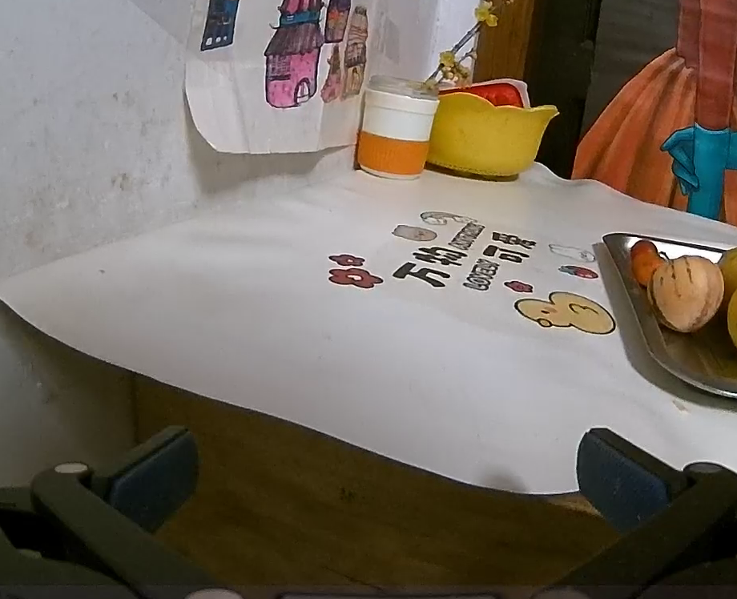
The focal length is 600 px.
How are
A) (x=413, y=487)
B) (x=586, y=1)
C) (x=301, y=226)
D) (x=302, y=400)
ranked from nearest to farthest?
(x=413, y=487)
(x=302, y=400)
(x=301, y=226)
(x=586, y=1)

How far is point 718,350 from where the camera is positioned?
307mm

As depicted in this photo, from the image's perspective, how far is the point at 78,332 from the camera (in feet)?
0.761

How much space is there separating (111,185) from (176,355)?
149mm

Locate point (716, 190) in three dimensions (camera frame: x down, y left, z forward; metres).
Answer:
(-0.204, -0.656, 0.972)

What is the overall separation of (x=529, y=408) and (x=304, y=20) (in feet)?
1.234

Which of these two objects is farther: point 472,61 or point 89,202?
point 472,61

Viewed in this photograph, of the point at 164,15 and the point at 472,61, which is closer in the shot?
the point at 164,15

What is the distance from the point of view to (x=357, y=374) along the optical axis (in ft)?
0.780

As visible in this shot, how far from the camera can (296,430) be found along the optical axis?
199 millimetres

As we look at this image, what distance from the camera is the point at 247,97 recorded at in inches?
16.48

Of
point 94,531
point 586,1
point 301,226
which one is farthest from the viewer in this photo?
point 586,1

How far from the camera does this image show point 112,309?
9.98 inches

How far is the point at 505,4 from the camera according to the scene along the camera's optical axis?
0.794 meters

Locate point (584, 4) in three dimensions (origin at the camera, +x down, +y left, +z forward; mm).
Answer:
(-538, -391, 937)

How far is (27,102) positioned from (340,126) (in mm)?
383

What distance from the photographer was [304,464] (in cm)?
20.2

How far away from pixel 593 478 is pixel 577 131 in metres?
1.024

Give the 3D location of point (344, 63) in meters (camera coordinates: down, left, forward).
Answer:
(-0.231, 0.025, 0.552)

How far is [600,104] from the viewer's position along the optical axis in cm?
99.4

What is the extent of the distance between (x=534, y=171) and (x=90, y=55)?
2.225 feet

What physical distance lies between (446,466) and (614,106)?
0.993m

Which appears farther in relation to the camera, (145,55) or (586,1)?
(586,1)
